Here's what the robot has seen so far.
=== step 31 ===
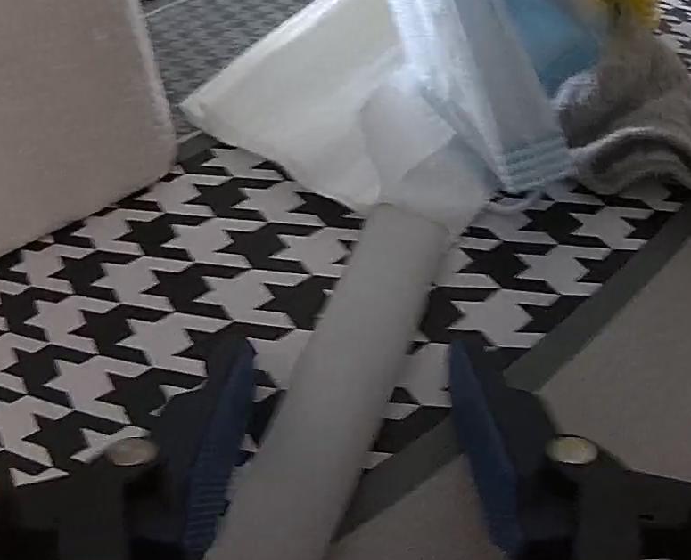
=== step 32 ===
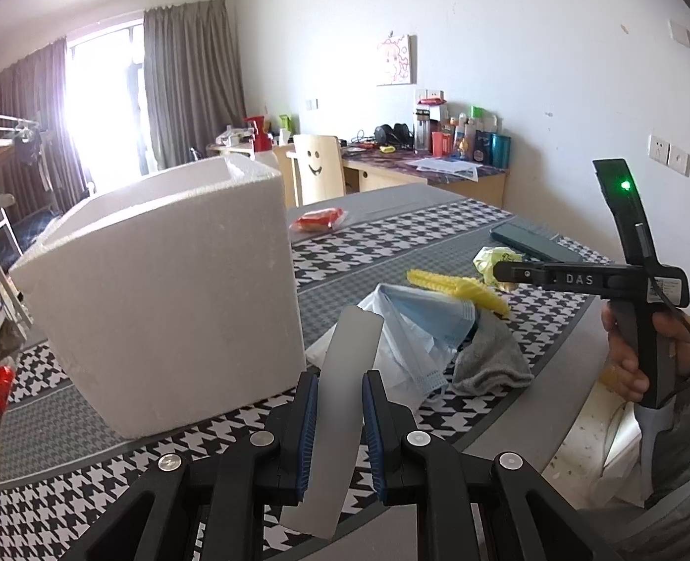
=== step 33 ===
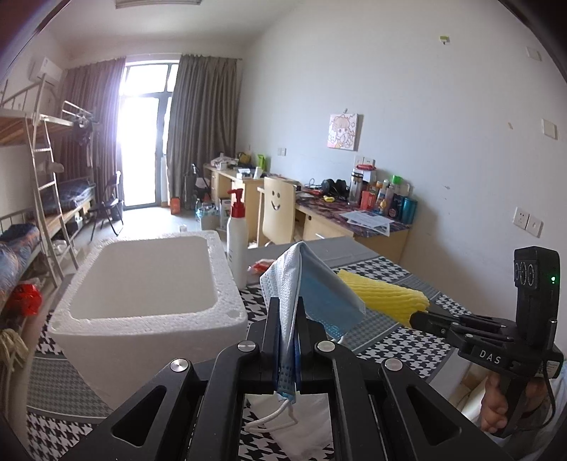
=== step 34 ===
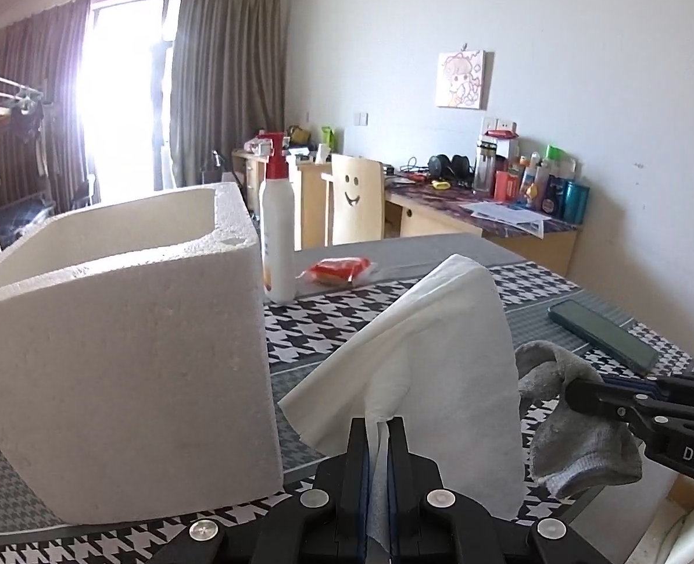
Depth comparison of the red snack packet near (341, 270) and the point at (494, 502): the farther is the red snack packet near (341, 270).
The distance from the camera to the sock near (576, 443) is 5.9 inches.
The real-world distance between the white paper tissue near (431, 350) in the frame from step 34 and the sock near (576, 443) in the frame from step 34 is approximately 4.5 inches.
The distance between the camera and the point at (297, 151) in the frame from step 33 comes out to 80.8 inches.
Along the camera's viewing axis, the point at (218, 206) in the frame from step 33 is 105.0 inches out.
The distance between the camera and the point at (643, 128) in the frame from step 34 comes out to 31.4 inches.
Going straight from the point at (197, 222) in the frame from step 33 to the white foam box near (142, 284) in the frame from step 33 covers 111.5 inches.
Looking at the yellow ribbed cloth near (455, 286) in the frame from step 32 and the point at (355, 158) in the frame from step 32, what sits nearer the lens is the yellow ribbed cloth near (455, 286) in the frame from step 32.
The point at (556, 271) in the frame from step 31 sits 5.7 inches from the camera.
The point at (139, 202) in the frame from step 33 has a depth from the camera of 124.2 inches.
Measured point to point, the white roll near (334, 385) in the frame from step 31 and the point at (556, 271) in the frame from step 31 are 2.7 inches apart.
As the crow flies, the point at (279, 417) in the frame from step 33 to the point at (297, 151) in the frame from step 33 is 86.0 inches.
